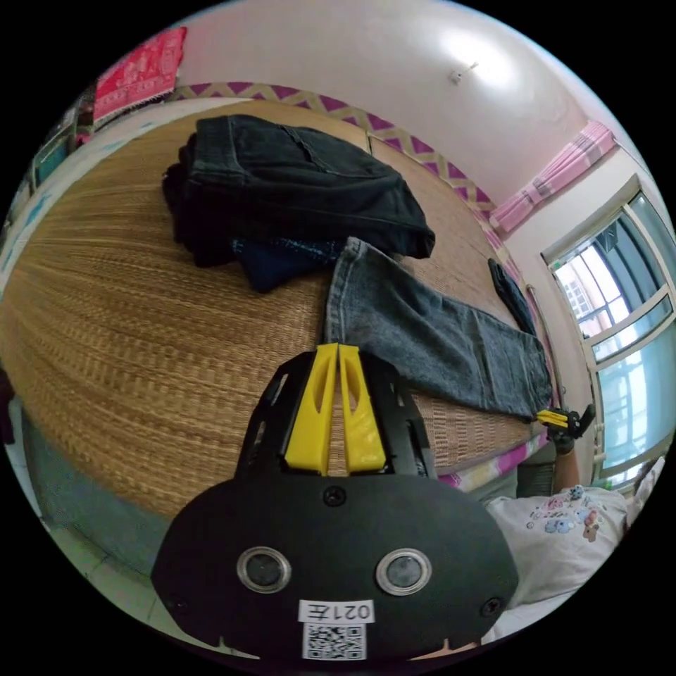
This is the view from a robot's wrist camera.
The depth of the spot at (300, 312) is 273 millimetres.
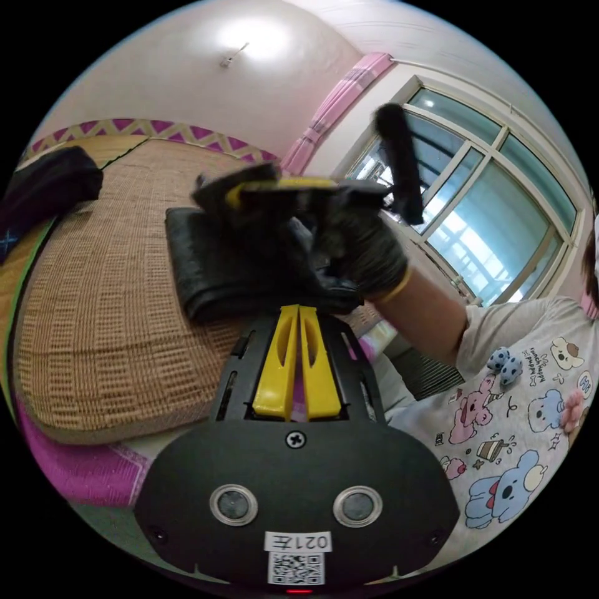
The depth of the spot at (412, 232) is 1452 millimetres.
